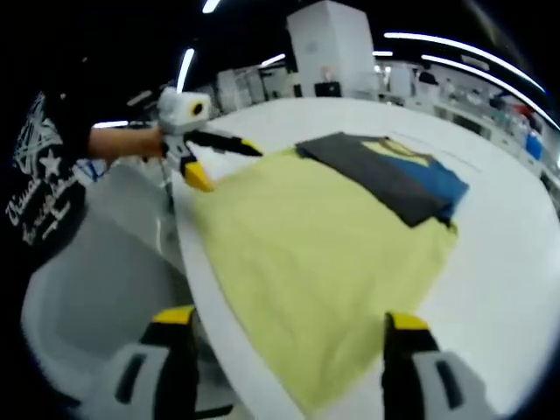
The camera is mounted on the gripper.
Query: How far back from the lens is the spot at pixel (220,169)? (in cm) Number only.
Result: 40.0
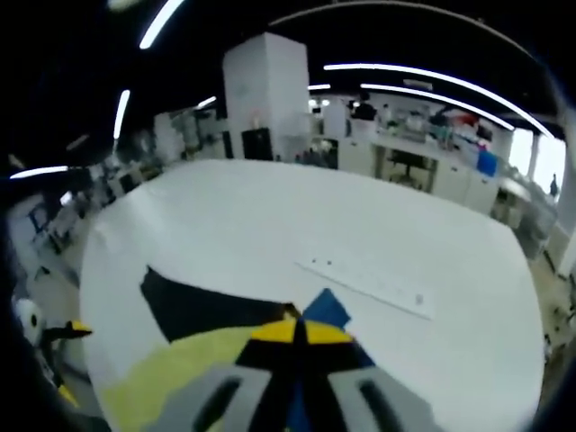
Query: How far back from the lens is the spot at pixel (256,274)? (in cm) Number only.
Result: 38.1
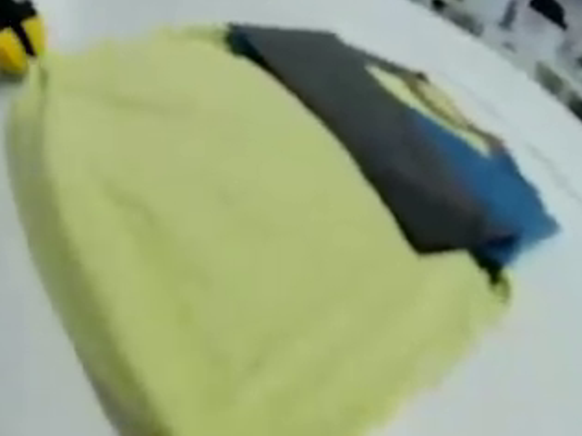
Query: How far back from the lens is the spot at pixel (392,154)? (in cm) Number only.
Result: 26.1
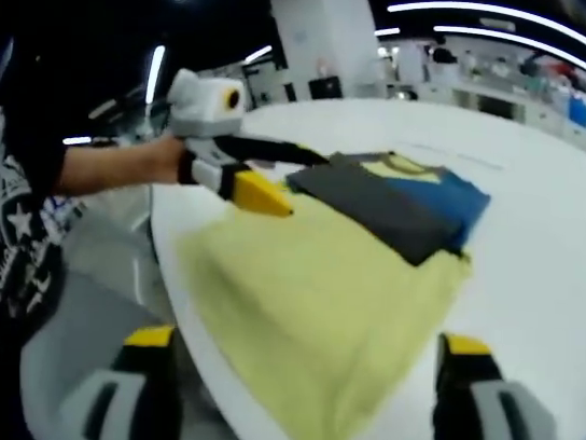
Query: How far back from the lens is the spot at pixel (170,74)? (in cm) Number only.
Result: 398.7
